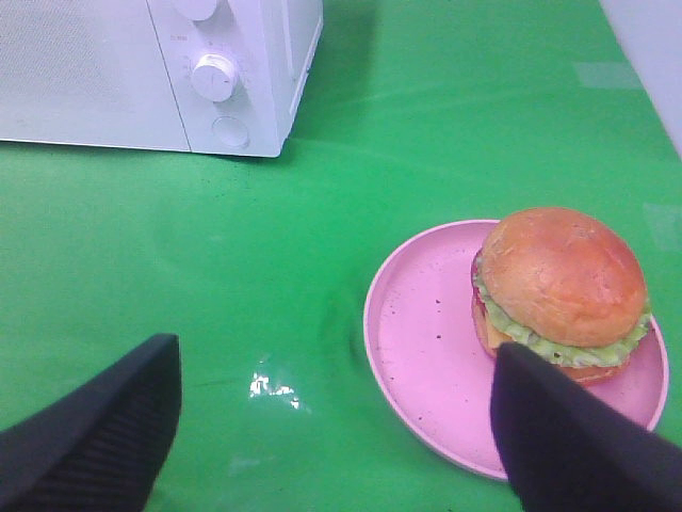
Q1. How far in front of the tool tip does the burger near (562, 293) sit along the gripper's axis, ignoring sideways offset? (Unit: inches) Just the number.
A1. 7.7

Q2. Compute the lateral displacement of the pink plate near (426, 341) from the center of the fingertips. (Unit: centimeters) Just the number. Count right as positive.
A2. 7.3

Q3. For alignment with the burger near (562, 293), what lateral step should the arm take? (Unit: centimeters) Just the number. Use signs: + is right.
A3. 14.2

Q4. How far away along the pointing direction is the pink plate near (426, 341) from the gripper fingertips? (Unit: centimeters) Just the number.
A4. 26.4

